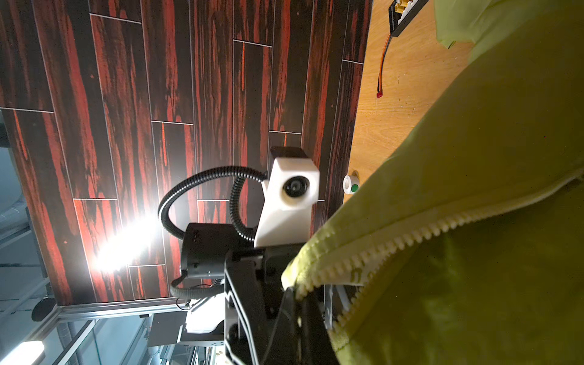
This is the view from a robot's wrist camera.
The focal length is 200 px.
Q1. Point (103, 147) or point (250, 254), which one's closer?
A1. Point (250, 254)

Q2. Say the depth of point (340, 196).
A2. 0.790 m

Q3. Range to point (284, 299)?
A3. 0.084 m

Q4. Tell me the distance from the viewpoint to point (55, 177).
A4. 0.570 m

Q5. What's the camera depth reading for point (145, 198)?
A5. 0.638 m

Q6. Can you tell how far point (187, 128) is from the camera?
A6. 0.611 m

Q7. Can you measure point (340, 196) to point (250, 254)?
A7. 0.659 m

